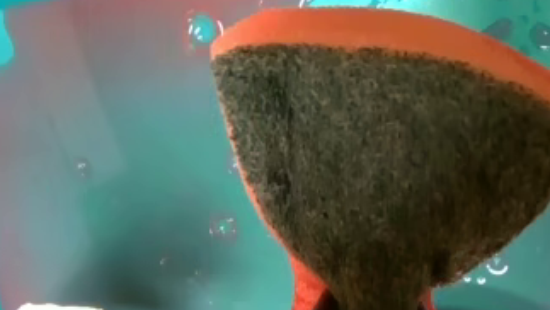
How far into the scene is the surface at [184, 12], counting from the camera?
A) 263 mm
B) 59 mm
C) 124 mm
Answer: A)
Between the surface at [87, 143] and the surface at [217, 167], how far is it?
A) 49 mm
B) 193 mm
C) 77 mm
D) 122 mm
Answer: C)
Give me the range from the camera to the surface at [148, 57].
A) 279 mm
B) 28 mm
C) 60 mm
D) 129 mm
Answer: A)
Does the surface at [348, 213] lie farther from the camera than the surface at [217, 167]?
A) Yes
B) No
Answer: B)
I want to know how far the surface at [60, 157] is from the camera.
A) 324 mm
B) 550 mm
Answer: A)
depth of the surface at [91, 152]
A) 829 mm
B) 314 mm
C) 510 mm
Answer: B)
